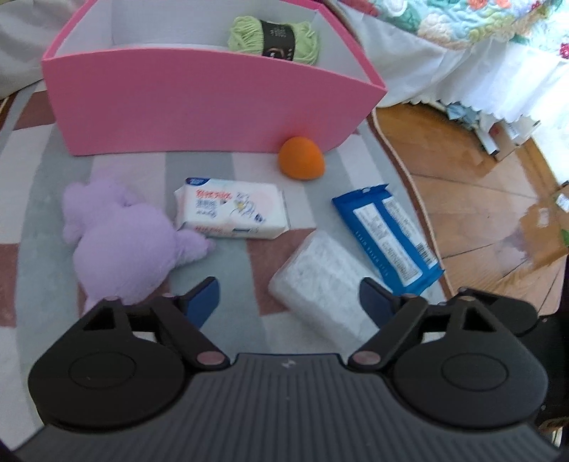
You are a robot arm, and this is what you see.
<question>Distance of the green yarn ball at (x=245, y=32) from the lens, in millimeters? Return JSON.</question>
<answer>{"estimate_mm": 253}</answer>
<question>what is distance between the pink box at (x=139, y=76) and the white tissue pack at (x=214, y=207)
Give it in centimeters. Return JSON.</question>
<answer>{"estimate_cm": 11.0}</answer>
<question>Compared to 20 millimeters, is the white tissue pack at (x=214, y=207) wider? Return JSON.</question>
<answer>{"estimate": true}</answer>
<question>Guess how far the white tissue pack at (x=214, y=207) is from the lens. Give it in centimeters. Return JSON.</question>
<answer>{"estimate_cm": 19.1}</answer>
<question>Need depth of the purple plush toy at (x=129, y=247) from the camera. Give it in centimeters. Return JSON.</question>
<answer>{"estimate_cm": 13.8}</answer>
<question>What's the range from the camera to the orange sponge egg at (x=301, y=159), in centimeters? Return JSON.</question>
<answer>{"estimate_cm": 24.0}</answer>
